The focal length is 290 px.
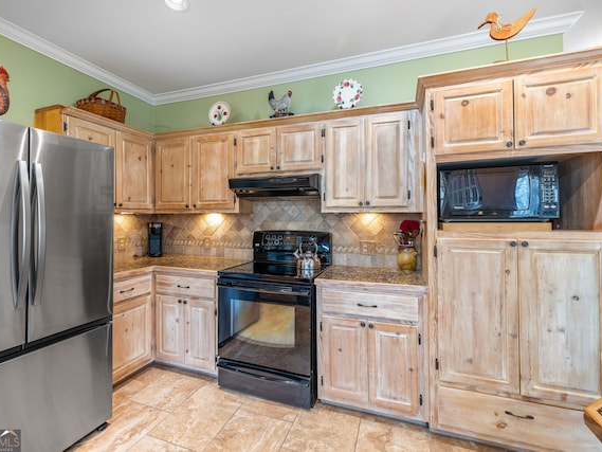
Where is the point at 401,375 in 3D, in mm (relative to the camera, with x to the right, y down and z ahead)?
(676, 1010, 2016)

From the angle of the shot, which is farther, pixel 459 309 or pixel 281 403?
pixel 281 403

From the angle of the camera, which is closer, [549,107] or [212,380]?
[549,107]

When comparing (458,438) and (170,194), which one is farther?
(170,194)

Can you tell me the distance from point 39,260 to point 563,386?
2921 mm

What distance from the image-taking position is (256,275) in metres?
2.30

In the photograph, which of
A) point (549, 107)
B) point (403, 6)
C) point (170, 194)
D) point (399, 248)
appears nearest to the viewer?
point (549, 107)

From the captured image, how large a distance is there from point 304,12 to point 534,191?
192cm

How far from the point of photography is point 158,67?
278 centimetres

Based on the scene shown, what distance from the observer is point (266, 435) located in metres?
1.91

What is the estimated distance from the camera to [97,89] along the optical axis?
2857 millimetres

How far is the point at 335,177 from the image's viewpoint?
2.51 m

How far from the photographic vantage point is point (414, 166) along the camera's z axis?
2.31 meters

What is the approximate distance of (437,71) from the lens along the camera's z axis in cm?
255

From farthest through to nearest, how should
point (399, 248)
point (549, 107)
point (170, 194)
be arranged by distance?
point (170, 194)
point (399, 248)
point (549, 107)

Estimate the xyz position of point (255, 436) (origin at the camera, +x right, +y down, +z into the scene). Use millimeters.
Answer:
(-299, 1366, 1901)

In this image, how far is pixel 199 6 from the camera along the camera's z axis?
1.99 metres

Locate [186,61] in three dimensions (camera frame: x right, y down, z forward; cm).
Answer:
(-107, -153, 270)

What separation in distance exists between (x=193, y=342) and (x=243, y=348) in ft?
1.82

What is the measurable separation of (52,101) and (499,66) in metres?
3.39

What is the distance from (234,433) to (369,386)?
963 millimetres

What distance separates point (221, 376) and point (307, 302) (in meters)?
1.01

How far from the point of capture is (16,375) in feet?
4.74
